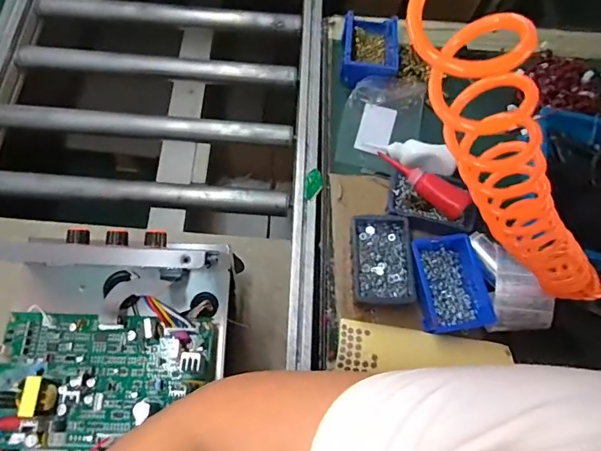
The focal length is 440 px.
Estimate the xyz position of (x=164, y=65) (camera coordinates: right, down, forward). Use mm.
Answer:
(-294, -344, 945)

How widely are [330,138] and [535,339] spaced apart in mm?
492

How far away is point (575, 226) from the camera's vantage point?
735 mm

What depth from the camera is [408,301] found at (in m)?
0.703

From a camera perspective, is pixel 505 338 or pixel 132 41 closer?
pixel 505 338

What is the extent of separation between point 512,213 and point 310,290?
1.203ft

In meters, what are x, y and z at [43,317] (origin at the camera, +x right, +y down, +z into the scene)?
(-0.257, 0.092, 0.432)

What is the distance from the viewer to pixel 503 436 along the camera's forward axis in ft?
0.546

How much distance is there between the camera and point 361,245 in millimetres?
744

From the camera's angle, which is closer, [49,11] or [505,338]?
[505,338]

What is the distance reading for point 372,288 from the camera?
70.8 centimetres

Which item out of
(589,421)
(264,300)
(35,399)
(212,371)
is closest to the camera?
(589,421)

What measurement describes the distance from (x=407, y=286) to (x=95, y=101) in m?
1.280

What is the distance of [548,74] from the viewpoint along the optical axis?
0.939m

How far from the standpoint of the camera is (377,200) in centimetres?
80.8

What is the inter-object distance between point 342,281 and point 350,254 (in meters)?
0.047

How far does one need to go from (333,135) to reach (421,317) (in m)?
0.370

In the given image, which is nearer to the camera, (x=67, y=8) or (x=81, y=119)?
(x=81, y=119)

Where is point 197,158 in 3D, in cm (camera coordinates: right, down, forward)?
(-25.2, -16.2, 107.0)

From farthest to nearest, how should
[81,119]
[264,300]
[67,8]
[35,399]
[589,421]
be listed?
[67,8] > [81,119] > [264,300] > [35,399] > [589,421]

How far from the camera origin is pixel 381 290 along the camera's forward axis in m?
0.711

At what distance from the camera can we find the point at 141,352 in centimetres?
43.8

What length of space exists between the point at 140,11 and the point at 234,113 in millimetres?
706
